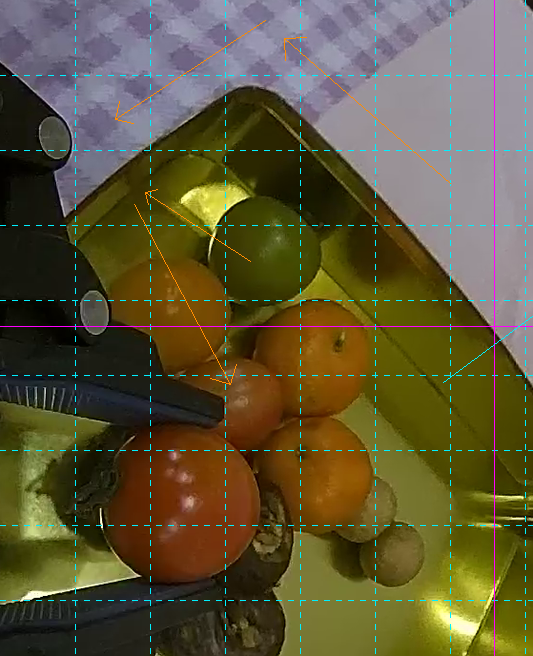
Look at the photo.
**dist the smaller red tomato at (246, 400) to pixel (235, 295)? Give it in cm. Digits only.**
4.0

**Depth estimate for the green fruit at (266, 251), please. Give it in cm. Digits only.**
19.1

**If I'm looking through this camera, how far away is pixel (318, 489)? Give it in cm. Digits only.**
17.6

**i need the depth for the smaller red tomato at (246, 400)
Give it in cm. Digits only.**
17.5

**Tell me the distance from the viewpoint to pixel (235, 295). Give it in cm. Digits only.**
19.7

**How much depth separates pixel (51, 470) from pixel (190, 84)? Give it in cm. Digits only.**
5.9

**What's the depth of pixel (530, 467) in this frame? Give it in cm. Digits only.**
24.4

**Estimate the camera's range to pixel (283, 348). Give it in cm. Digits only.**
19.1

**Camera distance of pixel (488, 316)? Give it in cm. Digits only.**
28.4

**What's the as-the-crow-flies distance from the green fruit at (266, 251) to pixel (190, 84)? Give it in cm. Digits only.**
9.3

